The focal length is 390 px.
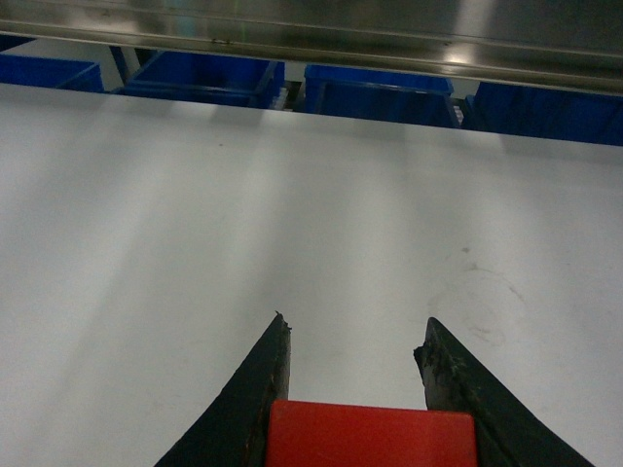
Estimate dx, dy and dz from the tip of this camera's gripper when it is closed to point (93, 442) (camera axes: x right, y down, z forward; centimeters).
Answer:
(-14.6, 9.8, 13.3)

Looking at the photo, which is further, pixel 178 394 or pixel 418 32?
pixel 418 32

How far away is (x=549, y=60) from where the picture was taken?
0.340 metres

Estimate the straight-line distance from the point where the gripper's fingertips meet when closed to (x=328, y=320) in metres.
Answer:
0.195

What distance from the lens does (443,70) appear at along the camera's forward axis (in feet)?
1.165

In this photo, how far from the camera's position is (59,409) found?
0.802 feet

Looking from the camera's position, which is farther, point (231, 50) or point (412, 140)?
point (412, 140)

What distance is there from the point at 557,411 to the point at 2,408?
358mm

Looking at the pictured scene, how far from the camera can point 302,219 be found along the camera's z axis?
1.156 ft

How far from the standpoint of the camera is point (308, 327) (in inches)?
11.34

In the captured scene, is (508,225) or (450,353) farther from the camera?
(508,225)

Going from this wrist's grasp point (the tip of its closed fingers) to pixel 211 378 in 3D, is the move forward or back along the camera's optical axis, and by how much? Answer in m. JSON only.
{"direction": "forward", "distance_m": 0.160}

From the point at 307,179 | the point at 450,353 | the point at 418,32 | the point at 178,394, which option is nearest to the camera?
the point at 450,353

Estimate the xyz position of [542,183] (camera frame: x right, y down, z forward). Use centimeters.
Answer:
(22.9, -6.1, 40.0)

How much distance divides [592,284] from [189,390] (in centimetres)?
32.8

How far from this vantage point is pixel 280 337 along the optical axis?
89mm

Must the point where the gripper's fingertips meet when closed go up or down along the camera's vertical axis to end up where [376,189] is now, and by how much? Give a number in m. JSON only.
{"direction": "up", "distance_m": 0.075}

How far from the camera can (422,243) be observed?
1.124 feet

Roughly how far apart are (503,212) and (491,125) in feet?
1.916

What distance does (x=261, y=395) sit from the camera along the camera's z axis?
70 millimetres

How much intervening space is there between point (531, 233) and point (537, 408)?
0.529 ft

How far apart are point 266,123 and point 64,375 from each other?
30.4 cm

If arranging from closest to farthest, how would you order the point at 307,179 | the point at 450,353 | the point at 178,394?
1. the point at 450,353
2. the point at 178,394
3. the point at 307,179

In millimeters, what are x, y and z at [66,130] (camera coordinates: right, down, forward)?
(-270, -119, 411)

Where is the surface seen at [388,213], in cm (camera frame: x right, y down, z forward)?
(6.4, -2.6, 36.2)

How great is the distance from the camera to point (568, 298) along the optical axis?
316mm

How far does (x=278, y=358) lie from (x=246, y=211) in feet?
0.934
